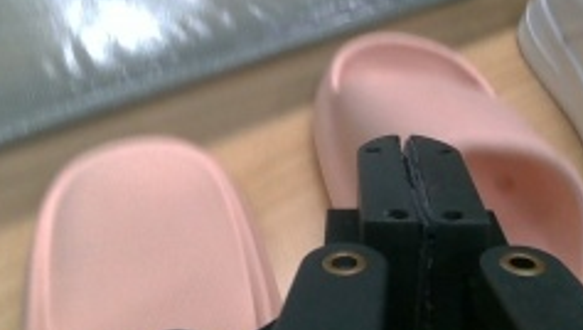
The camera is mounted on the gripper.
camera depth of the pink slippers near (136, 264) - 215mm
measured distance pixel (429, 107) to the pink slippers near (136, 264) - 131mm
sensor-to-pixel (316, 222) distance - 259mm
depth at pixel (77, 249) - 216mm
pixel (429, 107)/pixel (271, 193) closer to camera - pixel (429, 107)
pixel (421, 240) depth - 82mm
camera depth of pixel (468, 57) - 345mm
camera-to-pixel (195, 235) distance - 224mm
